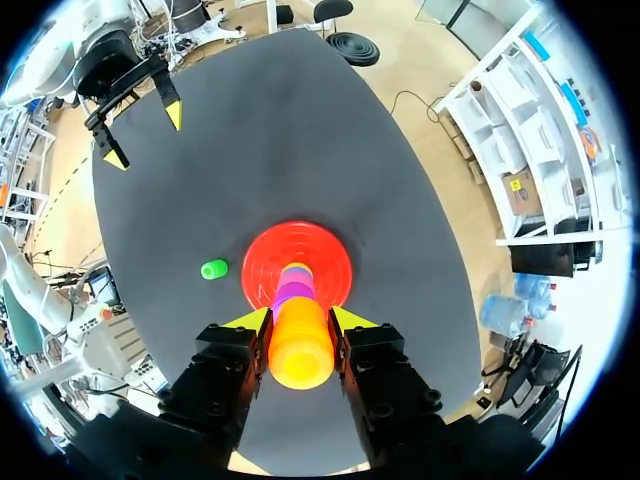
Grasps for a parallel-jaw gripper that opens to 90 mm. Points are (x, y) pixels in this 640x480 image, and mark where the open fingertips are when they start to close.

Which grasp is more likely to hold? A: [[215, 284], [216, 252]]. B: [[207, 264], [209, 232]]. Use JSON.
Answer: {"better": "A", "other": "finger_hits_object"}

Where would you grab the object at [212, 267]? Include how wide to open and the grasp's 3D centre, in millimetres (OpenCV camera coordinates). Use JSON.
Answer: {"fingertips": [[212, 255], [221, 283]], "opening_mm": 46, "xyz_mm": [-139, 55, 300]}

